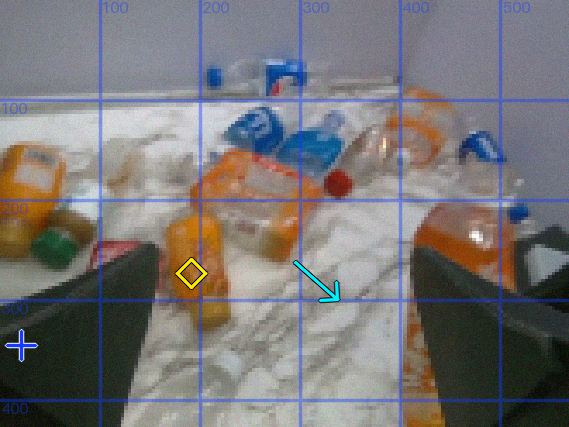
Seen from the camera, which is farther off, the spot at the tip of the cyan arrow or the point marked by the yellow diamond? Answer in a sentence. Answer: Depth comparison of the spot at the tip of the cyan arrow and the point marked by the yellow diamond: the farther is the spot at the tip of the cyan arrow.
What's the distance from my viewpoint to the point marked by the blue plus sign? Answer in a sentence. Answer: The point marked by the blue plus sign is at a depth of 8.0 centimetres.
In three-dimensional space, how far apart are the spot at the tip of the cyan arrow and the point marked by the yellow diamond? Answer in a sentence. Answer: distance from the spot at the tip of the cyan arrow to the point marked by the yellow diamond is roughly 18.5 centimetres
